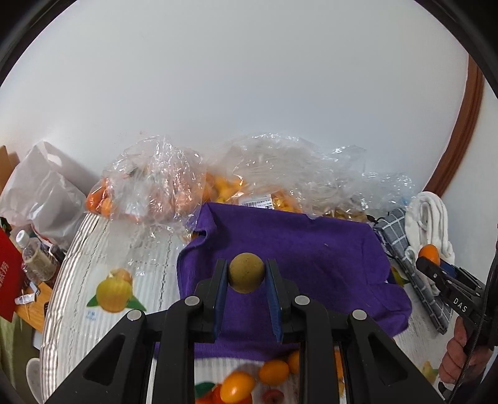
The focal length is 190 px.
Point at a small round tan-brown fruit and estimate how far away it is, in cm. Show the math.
Position in the image: (246, 271)
Edge pixels: (246, 252), (246, 293)
Apparent span = 293 - 252 = 41 px
Actual span ≈ 2.5 cm
Distance = focal length * actual span / apparent span = 190 * 2.5 / 41 = 11.6 cm
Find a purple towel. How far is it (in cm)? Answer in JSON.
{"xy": [336, 261], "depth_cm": 29.6}
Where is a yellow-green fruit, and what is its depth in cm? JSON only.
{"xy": [113, 295], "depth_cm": 18.7}
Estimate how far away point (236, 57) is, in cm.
24.2
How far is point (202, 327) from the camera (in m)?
0.068
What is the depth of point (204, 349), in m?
0.146
